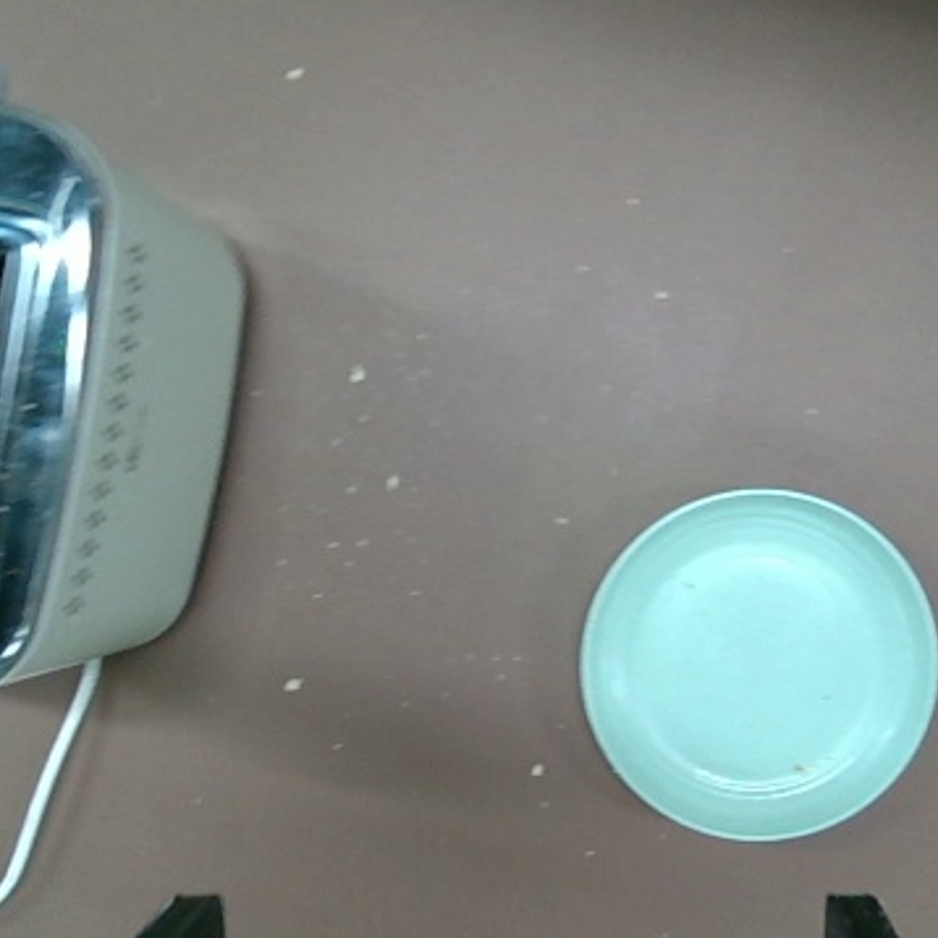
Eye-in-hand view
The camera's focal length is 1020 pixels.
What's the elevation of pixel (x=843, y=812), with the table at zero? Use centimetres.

~1.7 cm

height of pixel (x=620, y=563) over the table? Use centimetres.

~1.7 cm

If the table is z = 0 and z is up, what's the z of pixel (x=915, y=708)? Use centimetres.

~1.6 cm

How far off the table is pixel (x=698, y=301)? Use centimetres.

~0.0 cm

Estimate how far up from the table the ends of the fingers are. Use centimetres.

~42.9 cm

